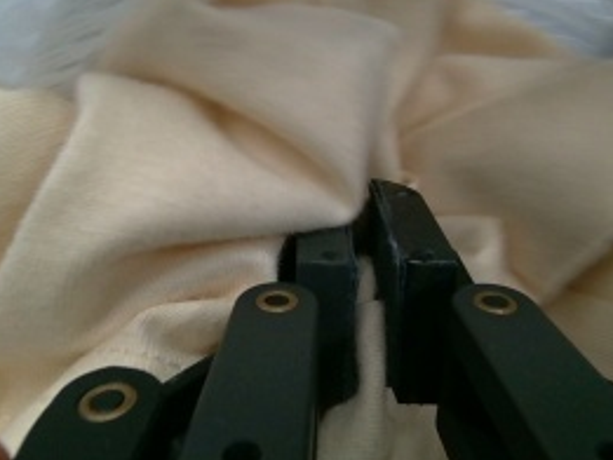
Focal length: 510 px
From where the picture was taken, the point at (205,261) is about 8.8 cm away.
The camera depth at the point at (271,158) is 9.5 cm.
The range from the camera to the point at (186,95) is 9.9 cm.
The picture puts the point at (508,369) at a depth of 6.3 cm.
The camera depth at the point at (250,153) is 9.5 cm.
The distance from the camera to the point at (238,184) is 8.9 cm.
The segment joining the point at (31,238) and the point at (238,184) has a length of 3.5 cm.
